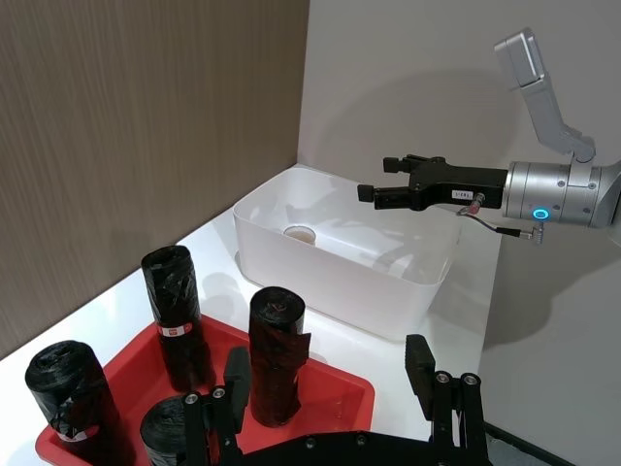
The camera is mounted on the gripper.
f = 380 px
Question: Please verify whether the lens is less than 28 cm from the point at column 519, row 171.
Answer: No.

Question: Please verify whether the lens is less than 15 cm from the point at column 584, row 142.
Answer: No.

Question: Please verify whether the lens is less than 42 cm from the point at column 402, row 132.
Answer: No.

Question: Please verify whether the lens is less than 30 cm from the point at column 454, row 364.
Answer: No.

